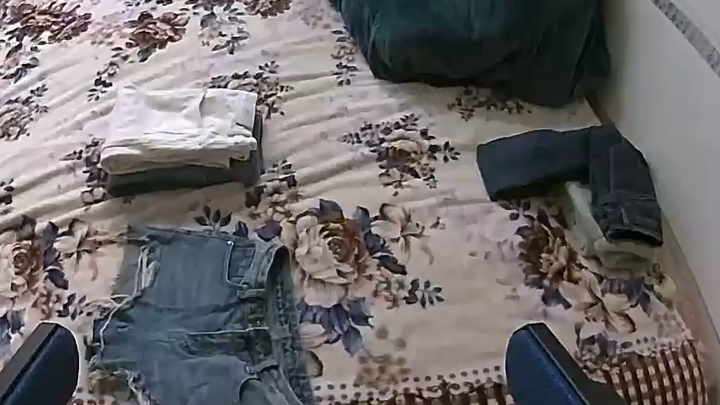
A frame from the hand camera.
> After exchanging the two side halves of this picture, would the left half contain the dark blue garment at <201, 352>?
no
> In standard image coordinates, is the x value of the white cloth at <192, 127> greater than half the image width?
no
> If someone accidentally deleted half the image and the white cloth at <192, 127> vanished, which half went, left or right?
left
